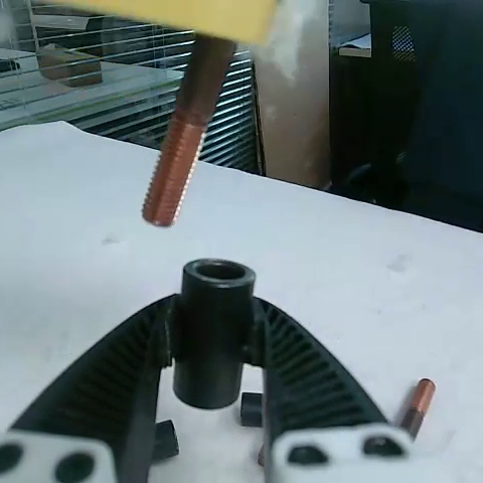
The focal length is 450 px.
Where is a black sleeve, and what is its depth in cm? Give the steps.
Location: (214, 347)
Edges: (203, 409), (219, 258)
Size in pixels = sqrt((219 - 203)**2 + (409 - 258)**2) = 152 px
Actual size ~ 4.2 cm
Distance = focal length * actual size / size in pixels = 450 * 4.2 / 152 = 12.4 cm
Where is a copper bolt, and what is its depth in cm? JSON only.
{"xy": [181, 132], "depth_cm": 9.8}
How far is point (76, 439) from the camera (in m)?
0.08
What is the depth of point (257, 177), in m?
0.54
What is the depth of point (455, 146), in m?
0.43
